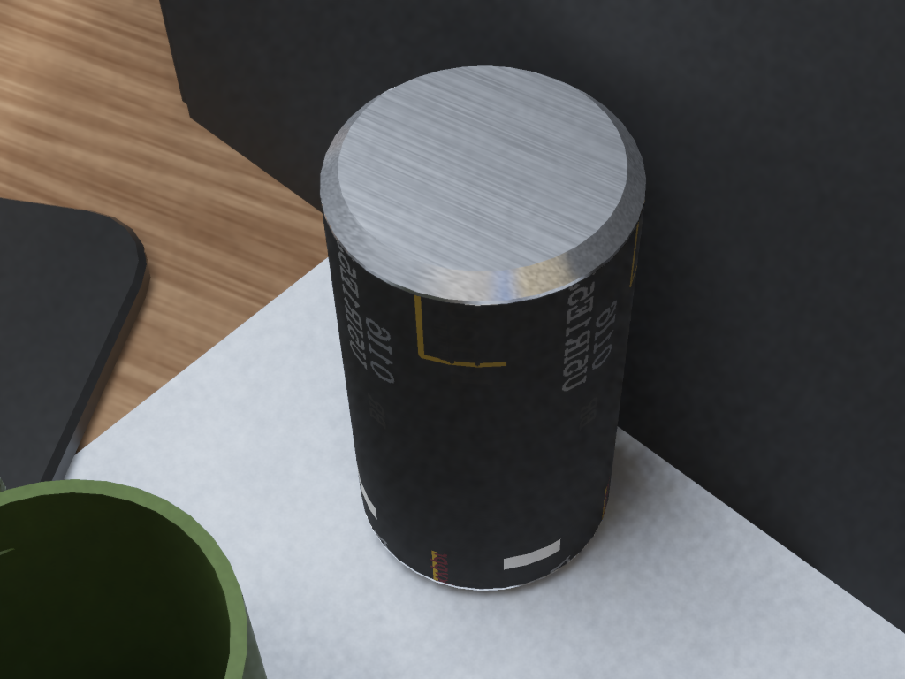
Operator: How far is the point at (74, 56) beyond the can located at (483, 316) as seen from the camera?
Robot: Close to 22.4 cm.
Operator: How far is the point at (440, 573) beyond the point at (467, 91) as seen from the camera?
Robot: Close to 5.7 cm.
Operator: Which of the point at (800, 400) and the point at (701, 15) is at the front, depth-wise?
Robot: The nearer one is the point at (701, 15).
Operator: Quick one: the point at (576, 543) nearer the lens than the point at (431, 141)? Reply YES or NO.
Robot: NO
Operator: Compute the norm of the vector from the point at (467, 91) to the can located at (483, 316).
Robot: They're about 5.5 cm apart.
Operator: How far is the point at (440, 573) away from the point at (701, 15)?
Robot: Close to 15.4 cm.
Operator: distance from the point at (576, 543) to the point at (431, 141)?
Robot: Somewhere around 11.9 cm.
